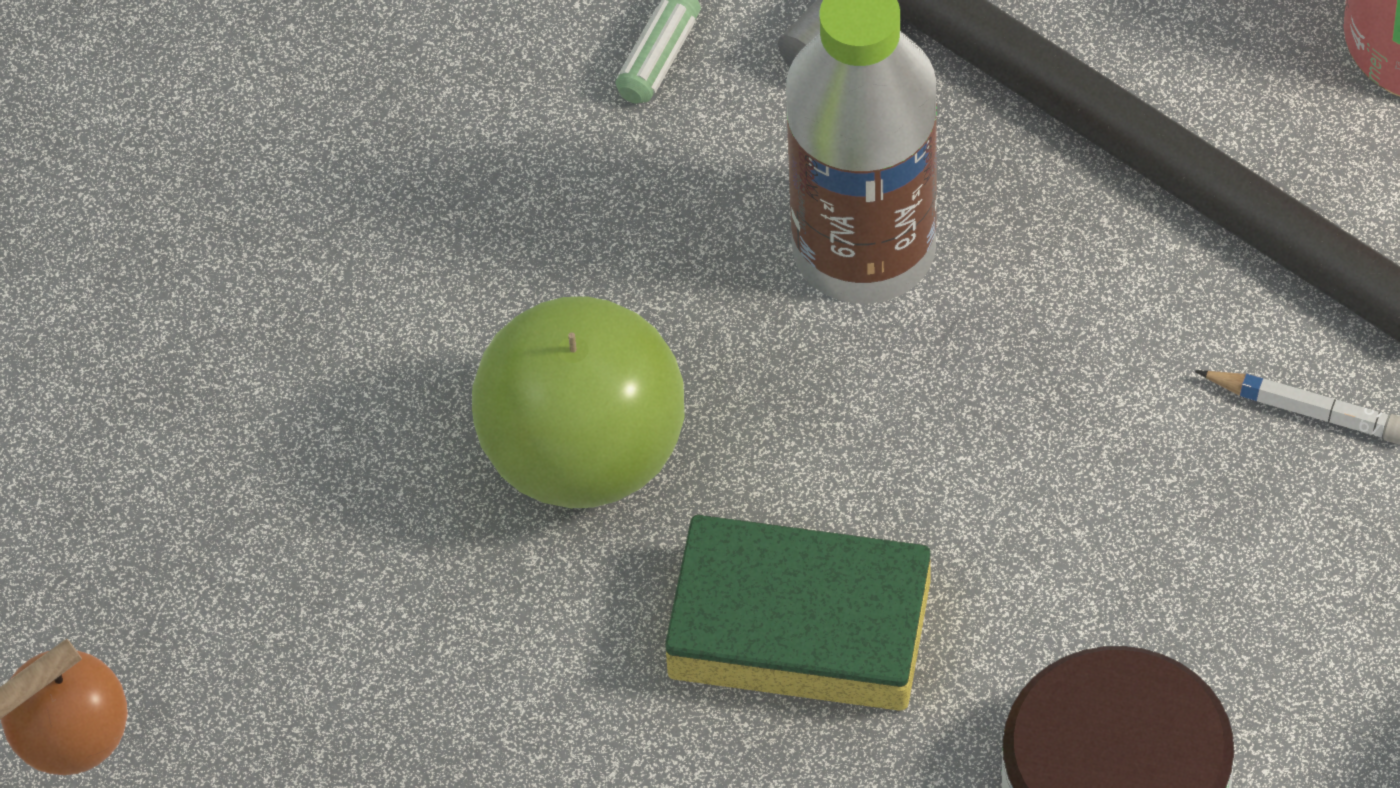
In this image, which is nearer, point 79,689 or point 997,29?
point 79,689

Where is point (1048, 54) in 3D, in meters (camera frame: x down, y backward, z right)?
(-0.135, -2.270, 0.139)

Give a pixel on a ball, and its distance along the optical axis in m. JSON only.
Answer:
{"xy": [69, 719], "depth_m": 1.917}

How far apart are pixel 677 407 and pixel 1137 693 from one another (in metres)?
0.208

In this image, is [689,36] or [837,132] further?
[689,36]

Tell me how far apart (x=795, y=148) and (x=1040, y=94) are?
0.450 feet

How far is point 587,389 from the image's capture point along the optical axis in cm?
213.9

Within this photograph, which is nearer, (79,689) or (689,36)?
(79,689)

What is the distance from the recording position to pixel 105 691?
6.315 feet

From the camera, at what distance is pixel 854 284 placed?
223.0 cm

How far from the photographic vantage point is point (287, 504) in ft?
7.223

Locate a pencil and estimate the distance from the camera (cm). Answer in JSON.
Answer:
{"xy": [1308, 404], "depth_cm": 219.9}

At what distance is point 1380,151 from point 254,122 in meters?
0.451

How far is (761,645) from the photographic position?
2.132m

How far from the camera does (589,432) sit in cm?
214.0

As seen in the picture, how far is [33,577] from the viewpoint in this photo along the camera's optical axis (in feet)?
7.180

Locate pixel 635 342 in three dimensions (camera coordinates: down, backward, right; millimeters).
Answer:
(-19, -2154, -24)

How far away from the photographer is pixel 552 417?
2.139 m

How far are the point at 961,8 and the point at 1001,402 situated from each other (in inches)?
6.78
